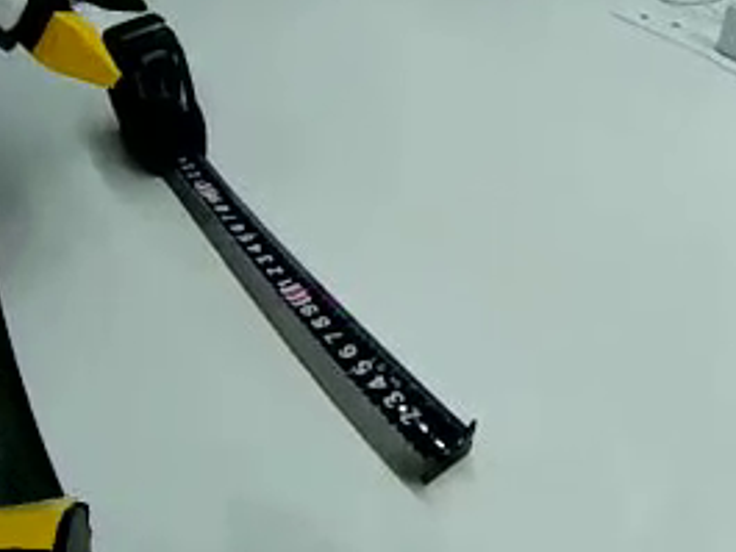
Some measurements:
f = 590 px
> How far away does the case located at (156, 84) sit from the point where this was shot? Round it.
The scene depth at the case located at (156, 84) is 32 cm.
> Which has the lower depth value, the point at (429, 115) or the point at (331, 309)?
In the comparison between the point at (429, 115) and the point at (331, 309), the closer to the camera is the point at (331, 309).
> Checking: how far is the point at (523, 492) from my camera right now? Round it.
The range from the camera to the point at (523, 492) is 20 cm.
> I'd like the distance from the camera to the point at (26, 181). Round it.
The point at (26, 181) has a depth from the camera of 35 cm.
